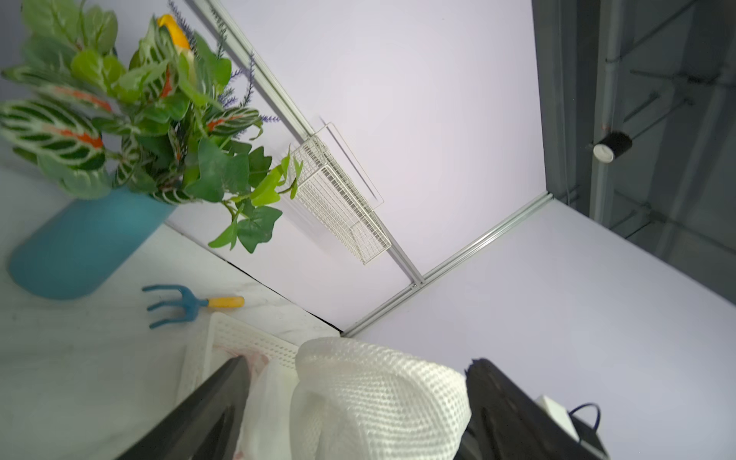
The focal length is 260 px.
<question>Is the leaf at (257, 225) less than 0.2 meters from the gripper's fingertips? Yes or no?</question>
<answer>No.</answer>
